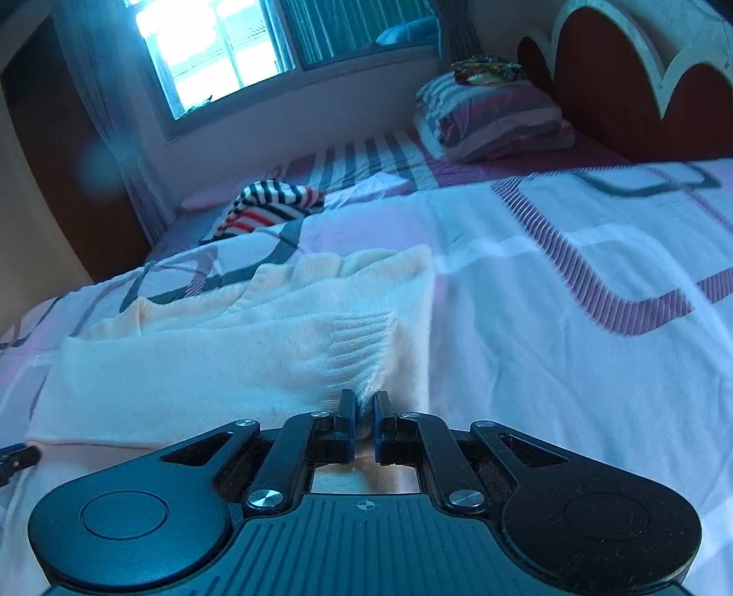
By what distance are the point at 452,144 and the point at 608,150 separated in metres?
0.600

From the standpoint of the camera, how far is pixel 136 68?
1186 millimetres

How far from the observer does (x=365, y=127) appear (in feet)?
5.105

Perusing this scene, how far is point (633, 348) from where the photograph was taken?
0.486 ft

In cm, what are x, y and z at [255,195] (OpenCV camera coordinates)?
(-27.9, -30.2, 78.7)

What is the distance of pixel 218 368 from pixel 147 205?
192.9cm

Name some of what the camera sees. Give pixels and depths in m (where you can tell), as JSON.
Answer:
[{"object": "red headboard", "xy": [619, 92], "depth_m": 0.705}, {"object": "cream garment", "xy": [206, 367], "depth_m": 0.208}, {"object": "window", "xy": [220, 51]}]

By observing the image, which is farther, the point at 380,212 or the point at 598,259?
the point at 380,212

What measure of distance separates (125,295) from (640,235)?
0.563 m

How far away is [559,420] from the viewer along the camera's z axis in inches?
5.37

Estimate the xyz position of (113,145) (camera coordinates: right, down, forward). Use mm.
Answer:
(-1408, -952, 1321)

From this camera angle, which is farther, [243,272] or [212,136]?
[212,136]

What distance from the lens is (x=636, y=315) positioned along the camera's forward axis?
162 mm

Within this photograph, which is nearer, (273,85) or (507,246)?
(507,246)

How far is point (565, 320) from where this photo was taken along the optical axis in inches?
6.96

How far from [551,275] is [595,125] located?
123.0 cm

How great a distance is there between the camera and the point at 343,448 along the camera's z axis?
92 millimetres

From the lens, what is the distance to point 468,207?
0.294 m
